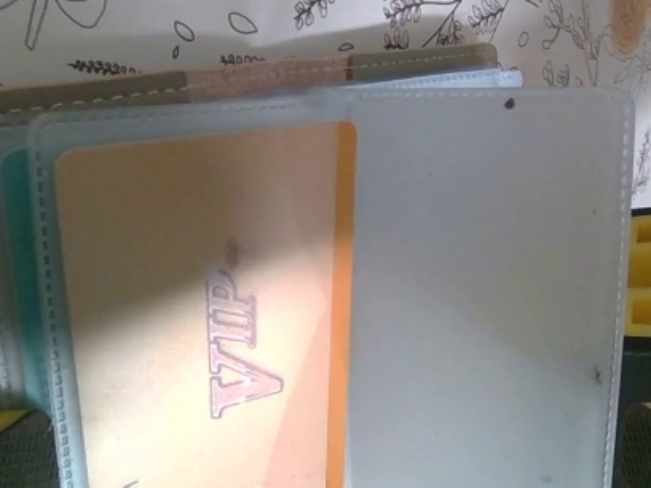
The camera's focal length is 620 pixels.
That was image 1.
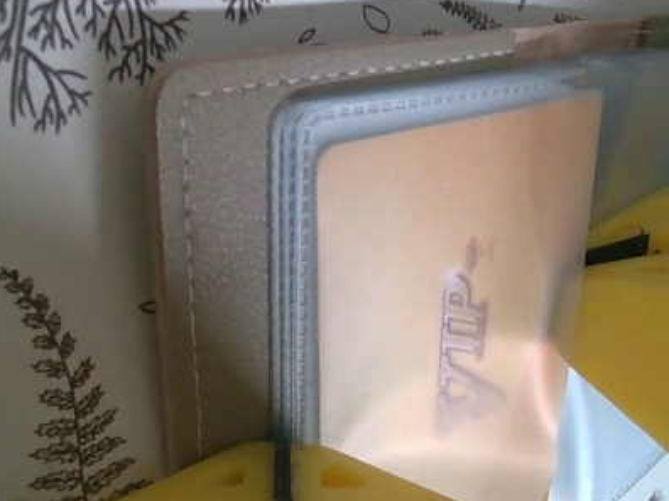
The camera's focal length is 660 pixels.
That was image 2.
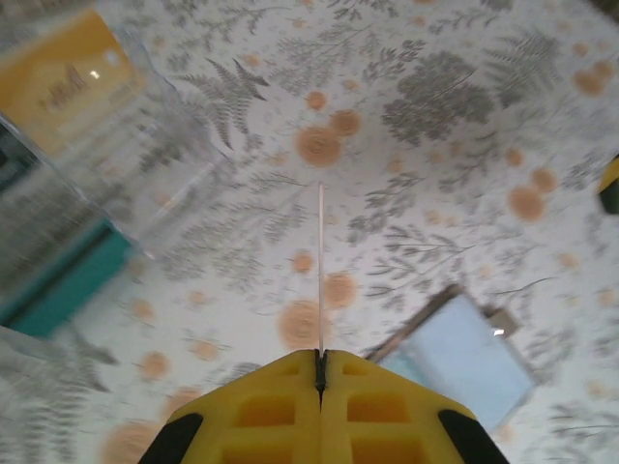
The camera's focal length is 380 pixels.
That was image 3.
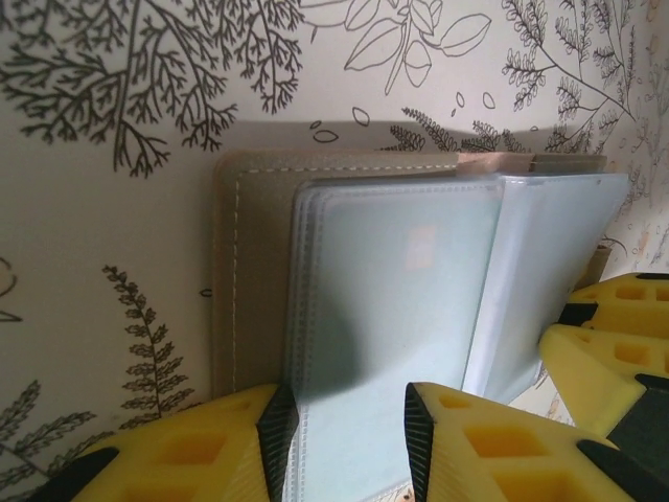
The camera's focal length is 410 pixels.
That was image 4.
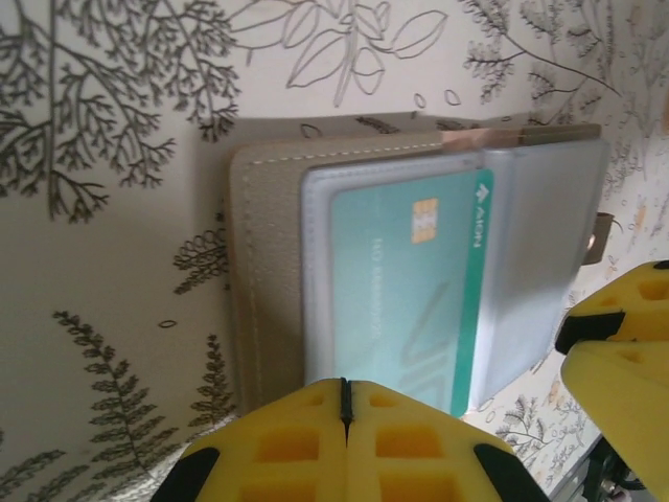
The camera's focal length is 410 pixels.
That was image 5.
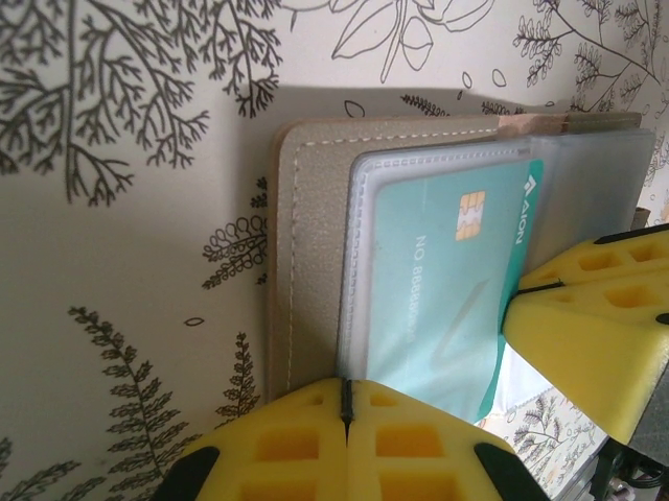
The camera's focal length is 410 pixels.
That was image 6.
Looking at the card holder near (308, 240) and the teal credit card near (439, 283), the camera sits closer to the card holder.
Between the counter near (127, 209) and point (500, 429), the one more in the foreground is the counter near (127, 209).
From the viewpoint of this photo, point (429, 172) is 8.1cm away.
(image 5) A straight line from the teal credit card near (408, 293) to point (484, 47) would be 7.4cm long.
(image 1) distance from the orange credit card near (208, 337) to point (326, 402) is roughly 3.8cm
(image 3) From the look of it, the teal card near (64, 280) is 25.2cm from the camera.
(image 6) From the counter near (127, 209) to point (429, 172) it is 5.5cm.
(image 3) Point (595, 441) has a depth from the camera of 30.6cm.
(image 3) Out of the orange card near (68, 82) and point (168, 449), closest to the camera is point (168, 449).
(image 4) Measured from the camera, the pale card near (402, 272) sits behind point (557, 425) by 3.0cm.
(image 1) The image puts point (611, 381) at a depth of 10.3cm.
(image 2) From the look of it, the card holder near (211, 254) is 7.8cm from the camera.
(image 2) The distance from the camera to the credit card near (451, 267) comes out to 10.0cm.
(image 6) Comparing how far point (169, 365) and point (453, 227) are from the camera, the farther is point (453, 227).
